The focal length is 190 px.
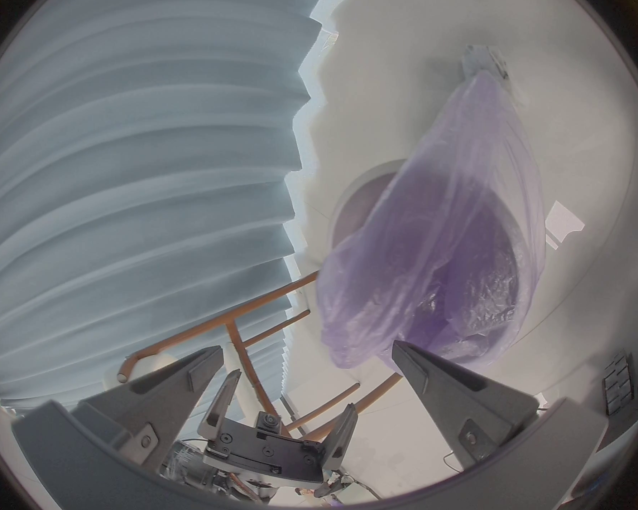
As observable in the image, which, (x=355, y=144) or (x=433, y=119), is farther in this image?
(x=355, y=144)

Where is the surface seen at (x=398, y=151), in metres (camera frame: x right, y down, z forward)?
(0.168, -0.217, 0.344)

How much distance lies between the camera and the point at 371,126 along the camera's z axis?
36.5 centimetres

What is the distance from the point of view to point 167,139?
13.19 inches

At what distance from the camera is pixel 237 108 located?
395mm

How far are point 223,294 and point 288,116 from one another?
2.366ft

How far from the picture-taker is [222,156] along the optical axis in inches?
16.51

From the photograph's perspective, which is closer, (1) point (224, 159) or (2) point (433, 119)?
(2) point (433, 119)

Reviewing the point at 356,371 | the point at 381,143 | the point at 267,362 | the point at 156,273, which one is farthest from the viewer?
the point at 267,362

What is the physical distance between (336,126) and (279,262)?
630 mm

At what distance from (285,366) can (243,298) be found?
1.374 meters

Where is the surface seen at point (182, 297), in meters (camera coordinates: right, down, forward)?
(-0.555, 0.171, 0.630)

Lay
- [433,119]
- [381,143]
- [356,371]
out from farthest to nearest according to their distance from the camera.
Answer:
[356,371] > [381,143] > [433,119]

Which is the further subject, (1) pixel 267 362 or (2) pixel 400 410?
(1) pixel 267 362

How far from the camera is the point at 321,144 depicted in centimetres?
50.0

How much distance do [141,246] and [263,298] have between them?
15.44 inches

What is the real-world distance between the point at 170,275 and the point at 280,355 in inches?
50.70

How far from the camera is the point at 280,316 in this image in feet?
3.381

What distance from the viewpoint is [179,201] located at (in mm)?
457

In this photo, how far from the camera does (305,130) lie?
52.8 cm

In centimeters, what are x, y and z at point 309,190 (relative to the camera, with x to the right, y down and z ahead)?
(-3.2, -22.0, 61.5)

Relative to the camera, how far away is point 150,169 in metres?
0.314

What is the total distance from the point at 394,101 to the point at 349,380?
1.039m
